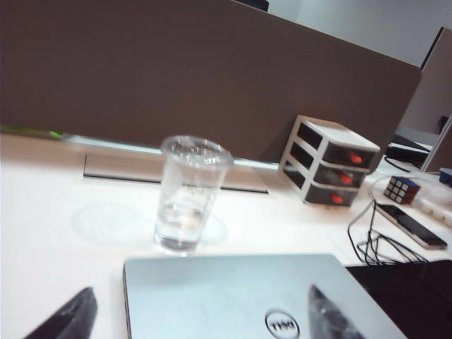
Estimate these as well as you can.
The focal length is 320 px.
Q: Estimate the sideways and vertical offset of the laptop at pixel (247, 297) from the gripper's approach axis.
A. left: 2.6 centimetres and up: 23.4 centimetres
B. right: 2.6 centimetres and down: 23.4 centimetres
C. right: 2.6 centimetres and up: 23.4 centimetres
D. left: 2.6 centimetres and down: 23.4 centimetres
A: B
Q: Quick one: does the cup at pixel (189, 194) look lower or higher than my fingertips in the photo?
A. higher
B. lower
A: A
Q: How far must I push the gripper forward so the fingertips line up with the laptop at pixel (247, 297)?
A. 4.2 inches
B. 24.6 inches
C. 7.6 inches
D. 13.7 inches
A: C
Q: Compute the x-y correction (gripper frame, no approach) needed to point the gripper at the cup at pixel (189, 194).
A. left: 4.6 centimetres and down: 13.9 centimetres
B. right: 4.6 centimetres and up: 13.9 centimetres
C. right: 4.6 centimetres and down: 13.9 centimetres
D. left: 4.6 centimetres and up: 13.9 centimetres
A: A
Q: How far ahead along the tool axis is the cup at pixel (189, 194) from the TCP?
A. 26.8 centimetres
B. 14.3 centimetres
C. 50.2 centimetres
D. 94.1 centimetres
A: A
